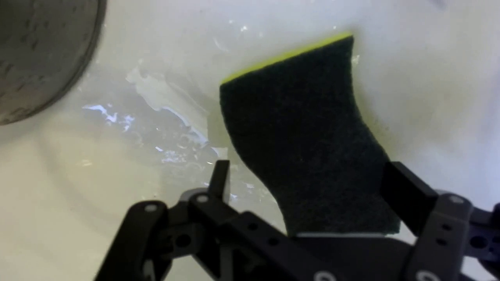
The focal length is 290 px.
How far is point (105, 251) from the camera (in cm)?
20.3
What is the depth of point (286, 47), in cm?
15.6
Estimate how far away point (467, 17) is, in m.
0.144
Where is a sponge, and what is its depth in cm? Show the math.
Position in the image: (306, 144)
Endpoints: (249, 168), (370, 132)
Apparent size = sqrt((370 - 249)^2 + (168 - 132)^2) = 126 px
Actual size: about 6.7 cm
Depth = focal length * actual size / apparent size = 290 * 6.7 / 126 = 15.4 cm
